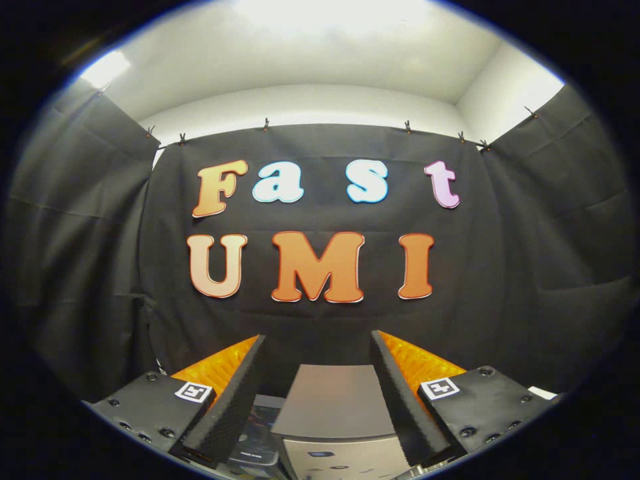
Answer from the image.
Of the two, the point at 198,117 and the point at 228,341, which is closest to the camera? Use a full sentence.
Between the point at 198,117 and the point at 228,341, the one that comes first in depth is the point at 228,341.

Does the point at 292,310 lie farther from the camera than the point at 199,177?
nope

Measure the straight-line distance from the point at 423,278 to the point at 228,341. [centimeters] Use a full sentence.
Taking depth into account, the point at 423,278 and the point at 228,341 are 88 centimetres apart.

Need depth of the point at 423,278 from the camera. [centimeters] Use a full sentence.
The camera depth at the point at 423,278 is 82 centimetres.

